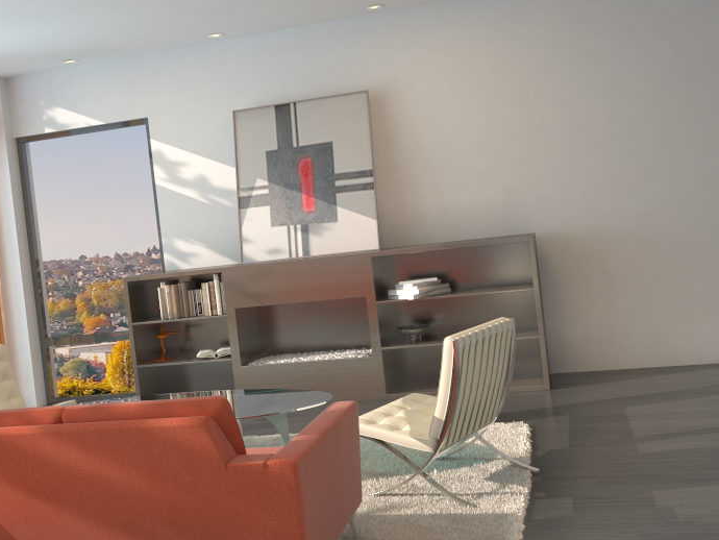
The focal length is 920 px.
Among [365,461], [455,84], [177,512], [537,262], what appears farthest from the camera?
[455,84]

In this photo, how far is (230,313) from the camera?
24.7 feet

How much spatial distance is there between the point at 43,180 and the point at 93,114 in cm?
85

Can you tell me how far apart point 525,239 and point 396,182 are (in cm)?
136

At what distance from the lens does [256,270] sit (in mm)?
7454

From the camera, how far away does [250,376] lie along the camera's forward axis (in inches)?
297

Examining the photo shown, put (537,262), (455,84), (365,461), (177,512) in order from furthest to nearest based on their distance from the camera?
1. (455,84)
2. (537,262)
3. (365,461)
4. (177,512)

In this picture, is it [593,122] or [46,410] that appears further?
[593,122]

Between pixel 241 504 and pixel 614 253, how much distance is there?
199 inches

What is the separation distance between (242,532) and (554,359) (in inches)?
193

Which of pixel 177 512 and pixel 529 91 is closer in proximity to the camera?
pixel 177 512

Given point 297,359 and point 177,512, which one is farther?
point 297,359

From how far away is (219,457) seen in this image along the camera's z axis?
317 cm

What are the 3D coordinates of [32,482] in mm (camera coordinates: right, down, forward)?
(-1199, 780, 3344)

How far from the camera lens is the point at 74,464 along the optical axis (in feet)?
10.8

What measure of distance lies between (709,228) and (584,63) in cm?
162

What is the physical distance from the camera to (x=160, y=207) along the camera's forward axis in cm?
832

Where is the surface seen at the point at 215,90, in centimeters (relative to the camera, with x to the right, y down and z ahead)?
(-129, -160, 813)

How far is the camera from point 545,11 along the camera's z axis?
295 inches

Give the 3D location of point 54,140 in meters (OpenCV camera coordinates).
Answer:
(-2.89, -1.23, 8.57)

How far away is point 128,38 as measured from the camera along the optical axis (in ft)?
24.7

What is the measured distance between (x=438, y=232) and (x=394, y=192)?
1.66 ft

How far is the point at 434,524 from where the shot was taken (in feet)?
13.6
